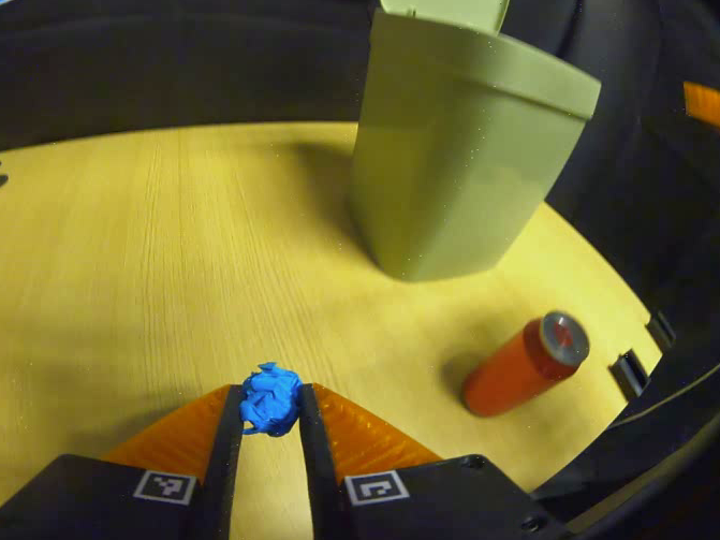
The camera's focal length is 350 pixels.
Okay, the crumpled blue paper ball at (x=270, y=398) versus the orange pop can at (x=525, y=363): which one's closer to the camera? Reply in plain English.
Between the crumpled blue paper ball at (x=270, y=398) and the orange pop can at (x=525, y=363), the one that comes first in depth is the crumpled blue paper ball.
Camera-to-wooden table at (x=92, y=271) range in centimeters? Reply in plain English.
Looking through the camera, the wooden table at (x=92, y=271) is about 28.2 cm away.
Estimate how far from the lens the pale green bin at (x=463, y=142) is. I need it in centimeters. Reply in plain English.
In camera coordinates, the pale green bin at (x=463, y=142) has a depth of 24.5 cm.
